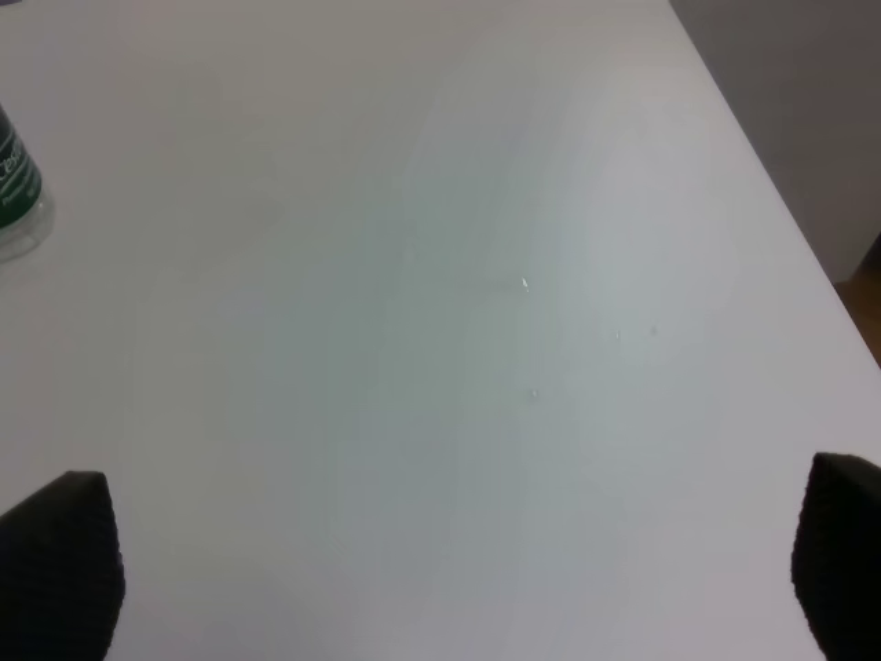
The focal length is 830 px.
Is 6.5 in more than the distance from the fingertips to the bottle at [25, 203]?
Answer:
no
